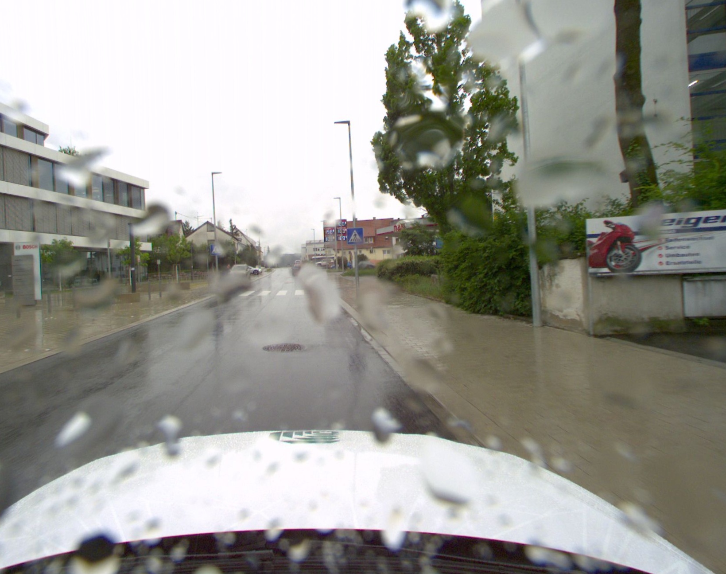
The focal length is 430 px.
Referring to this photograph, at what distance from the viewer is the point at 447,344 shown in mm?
7938

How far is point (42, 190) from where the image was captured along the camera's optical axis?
36.7m

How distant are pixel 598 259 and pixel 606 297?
69cm

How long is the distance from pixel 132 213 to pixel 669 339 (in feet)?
183

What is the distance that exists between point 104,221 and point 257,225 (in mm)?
28371

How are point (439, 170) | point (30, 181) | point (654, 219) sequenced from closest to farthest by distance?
point (654, 219) → point (439, 170) → point (30, 181)

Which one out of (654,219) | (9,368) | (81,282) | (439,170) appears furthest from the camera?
(81,282)

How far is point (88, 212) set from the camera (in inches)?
1705

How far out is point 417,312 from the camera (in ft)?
40.9

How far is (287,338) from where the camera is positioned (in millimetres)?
9113

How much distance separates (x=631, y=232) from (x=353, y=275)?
36.7 meters

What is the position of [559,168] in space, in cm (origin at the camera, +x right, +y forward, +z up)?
(968, 2331, 598)

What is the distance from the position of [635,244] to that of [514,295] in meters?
2.97

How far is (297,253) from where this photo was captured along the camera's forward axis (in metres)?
19.4

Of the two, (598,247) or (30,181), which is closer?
(598,247)

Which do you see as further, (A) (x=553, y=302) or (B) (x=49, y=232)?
(B) (x=49, y=232)

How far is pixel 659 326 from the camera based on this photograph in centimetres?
832

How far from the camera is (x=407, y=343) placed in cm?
812

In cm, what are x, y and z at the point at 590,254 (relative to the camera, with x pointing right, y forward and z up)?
(386, 821, 58)

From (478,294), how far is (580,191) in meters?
13.2

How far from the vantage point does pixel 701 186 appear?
27.9 feet

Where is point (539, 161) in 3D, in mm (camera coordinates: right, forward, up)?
(9358, 24918, 6801)
